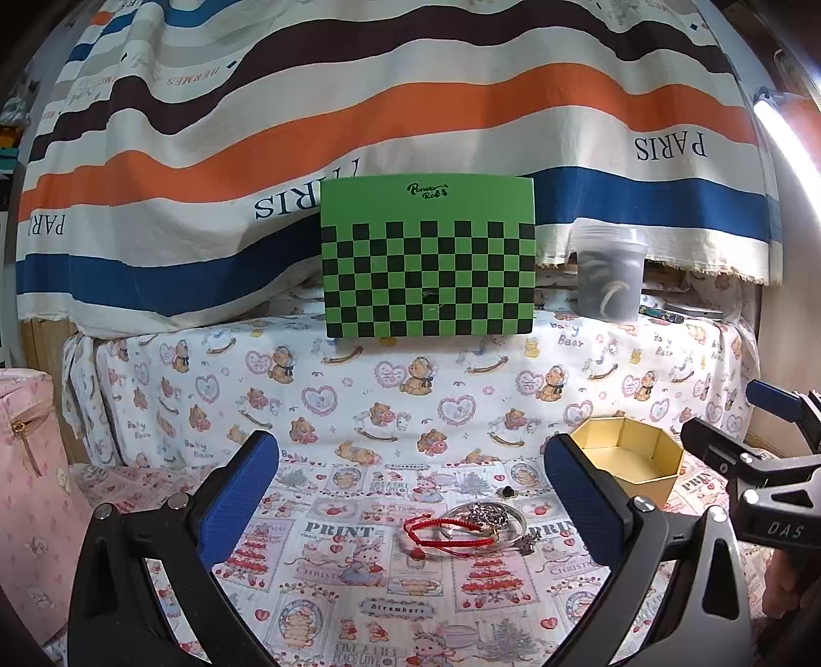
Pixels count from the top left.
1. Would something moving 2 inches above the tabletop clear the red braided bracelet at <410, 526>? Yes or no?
yes
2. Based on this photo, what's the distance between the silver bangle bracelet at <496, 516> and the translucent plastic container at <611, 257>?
10.8 inches
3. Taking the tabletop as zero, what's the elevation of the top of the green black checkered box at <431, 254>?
10.2 inches
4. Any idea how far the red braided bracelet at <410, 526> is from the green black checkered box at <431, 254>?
8.3 inches
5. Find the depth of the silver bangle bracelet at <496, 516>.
8.8 inches
